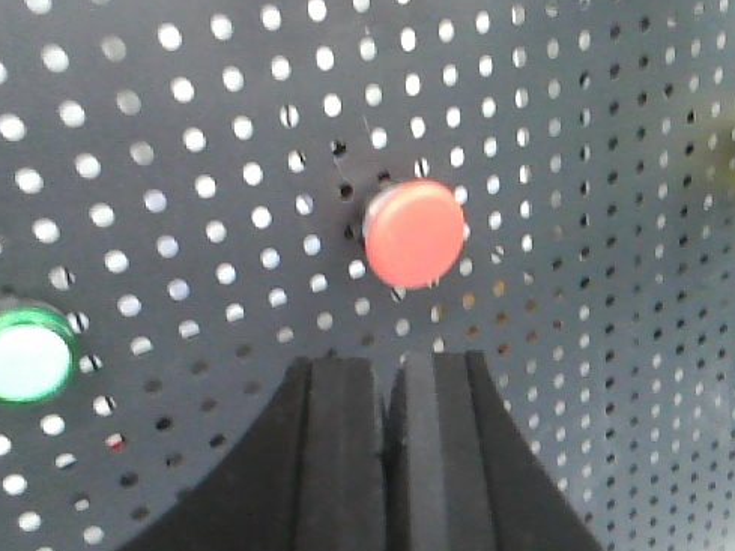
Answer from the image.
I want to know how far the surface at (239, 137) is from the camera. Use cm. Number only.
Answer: 24.0
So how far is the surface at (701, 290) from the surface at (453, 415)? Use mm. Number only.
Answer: 327
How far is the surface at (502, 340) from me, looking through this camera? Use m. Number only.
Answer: 0.327
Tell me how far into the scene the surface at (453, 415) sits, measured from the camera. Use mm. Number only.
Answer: 95
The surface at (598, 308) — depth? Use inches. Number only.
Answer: 13.7
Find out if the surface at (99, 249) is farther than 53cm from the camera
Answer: nope
